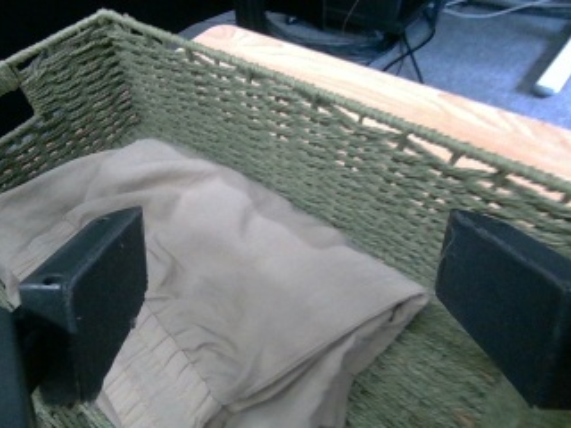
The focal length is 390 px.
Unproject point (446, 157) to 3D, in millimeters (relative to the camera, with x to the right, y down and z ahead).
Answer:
(82, -29, 205)

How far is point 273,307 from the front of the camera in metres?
0.23

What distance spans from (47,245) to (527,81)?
5.165 ft

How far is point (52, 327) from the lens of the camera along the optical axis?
0.06m

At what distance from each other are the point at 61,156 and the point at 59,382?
1.069 ft

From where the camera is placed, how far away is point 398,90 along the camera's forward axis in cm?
41.6

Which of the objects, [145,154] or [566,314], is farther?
[145,154]

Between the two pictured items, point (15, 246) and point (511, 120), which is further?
point (511, 120)

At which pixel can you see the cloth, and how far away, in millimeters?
(232, 268), 268 millimeters

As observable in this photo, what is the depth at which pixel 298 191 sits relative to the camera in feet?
0.97

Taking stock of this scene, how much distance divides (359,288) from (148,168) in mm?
176

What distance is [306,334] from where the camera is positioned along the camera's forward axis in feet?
0.66

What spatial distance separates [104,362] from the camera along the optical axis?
7.3cm

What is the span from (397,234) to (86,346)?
8.75 inches

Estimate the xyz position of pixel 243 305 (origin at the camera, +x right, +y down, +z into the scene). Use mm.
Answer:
(-27, 59, 247)

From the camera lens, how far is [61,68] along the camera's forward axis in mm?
301

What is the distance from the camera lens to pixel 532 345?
0.235 ft

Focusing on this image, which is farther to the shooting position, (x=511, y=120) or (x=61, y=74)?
(x=511, y=120)
